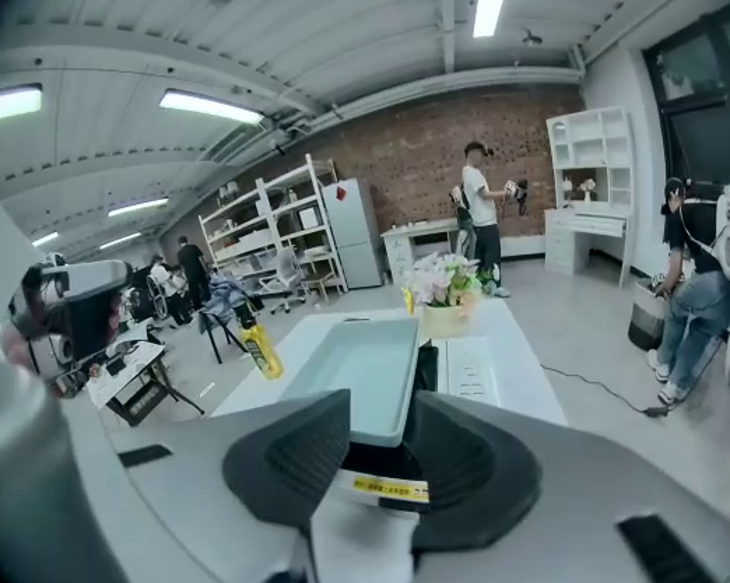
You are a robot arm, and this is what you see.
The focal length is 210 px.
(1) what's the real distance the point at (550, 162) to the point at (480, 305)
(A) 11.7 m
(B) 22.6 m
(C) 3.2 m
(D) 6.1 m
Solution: C
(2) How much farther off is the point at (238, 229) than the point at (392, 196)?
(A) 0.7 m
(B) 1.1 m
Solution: A
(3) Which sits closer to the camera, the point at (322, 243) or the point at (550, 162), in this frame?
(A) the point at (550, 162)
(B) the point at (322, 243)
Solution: A
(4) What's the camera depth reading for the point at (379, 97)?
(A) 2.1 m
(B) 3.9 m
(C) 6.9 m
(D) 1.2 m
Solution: A
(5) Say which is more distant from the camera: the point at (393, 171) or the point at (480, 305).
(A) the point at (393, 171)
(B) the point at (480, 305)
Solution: A
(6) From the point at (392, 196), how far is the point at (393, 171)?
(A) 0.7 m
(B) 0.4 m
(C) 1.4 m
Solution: B
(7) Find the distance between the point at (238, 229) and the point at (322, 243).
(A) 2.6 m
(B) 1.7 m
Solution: B
